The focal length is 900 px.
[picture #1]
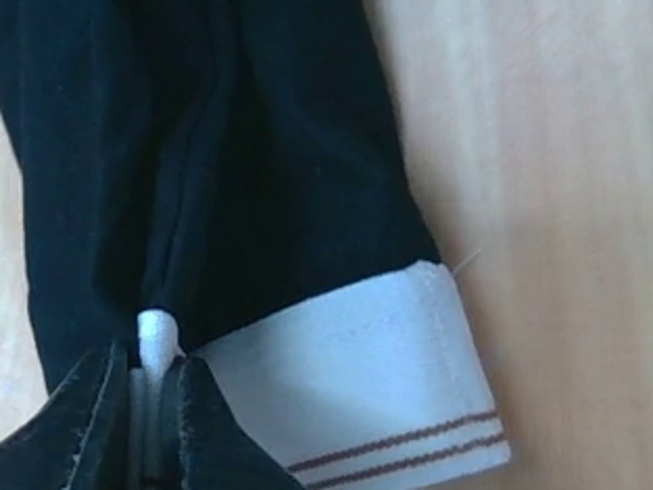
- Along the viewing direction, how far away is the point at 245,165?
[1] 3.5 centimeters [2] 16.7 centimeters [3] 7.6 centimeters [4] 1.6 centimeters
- 2
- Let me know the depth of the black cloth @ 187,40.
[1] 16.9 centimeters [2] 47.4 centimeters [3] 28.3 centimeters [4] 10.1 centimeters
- 1
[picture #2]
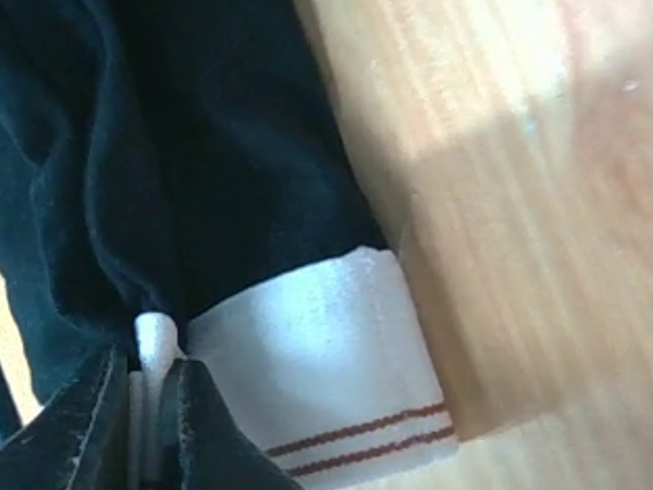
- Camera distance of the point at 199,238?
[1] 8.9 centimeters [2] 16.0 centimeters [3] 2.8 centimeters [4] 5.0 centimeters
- 2
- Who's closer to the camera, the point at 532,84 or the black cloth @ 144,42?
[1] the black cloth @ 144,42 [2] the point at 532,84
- 2
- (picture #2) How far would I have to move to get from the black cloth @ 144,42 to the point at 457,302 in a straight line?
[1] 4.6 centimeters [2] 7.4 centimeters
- 2
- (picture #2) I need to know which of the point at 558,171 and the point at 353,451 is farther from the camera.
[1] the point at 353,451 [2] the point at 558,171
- 1
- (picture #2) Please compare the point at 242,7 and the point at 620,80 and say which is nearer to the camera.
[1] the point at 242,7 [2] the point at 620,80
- 2
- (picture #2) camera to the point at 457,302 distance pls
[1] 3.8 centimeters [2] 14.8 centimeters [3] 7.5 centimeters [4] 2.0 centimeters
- 2
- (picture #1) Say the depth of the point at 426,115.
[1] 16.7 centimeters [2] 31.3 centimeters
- 1
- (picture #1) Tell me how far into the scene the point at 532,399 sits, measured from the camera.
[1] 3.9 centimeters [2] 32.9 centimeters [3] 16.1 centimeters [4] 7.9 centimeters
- 3
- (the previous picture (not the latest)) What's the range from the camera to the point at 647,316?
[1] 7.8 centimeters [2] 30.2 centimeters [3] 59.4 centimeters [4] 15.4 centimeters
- 4
